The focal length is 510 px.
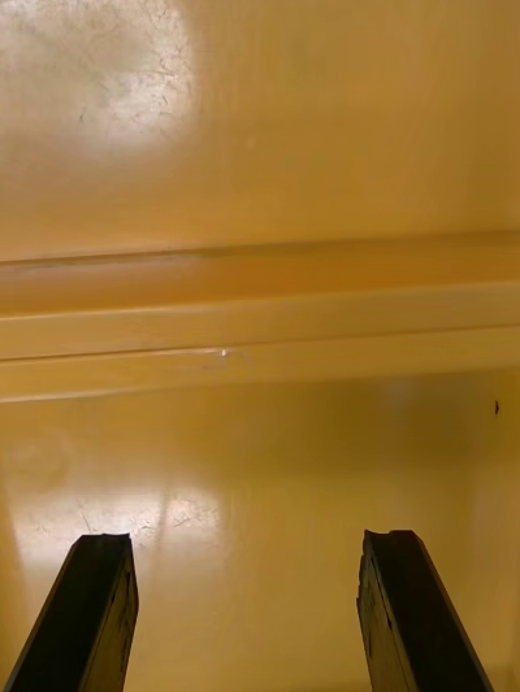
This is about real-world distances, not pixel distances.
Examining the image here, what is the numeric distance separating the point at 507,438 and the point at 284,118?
0.19 metres

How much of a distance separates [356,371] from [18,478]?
18.0cm

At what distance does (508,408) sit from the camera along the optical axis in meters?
0.26

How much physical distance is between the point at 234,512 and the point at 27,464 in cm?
10.5

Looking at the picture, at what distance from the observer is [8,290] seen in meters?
0.19

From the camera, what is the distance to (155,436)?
250mm

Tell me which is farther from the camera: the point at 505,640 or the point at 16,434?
the point at 505,640

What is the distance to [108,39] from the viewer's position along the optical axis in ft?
0.61

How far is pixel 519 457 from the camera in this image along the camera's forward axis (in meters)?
0.27

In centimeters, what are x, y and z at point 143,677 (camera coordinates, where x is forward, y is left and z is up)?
(30.6, 6.7, -19.1)

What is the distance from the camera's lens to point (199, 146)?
0.668ft

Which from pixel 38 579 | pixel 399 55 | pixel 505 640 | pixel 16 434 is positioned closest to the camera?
pixel 399 55

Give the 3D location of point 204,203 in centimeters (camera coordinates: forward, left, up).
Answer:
(21.2, 2.3, 6.1)

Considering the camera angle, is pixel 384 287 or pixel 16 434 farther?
pixel 16 434

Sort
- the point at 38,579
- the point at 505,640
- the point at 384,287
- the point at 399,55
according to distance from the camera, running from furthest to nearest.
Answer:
the point at 505,640, the point at 38,579, the point at 399,55, the point at 384,287

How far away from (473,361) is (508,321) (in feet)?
0.06

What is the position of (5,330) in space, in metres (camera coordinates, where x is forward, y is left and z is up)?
(0.162, 0.082, 0.005)

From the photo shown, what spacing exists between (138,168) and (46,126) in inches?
1.56

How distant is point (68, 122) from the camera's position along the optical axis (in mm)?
197

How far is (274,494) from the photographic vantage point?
266 mm

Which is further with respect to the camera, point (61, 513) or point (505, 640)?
point (505, 640)

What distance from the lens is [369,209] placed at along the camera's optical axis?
217 millimetres

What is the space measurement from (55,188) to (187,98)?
67 mm
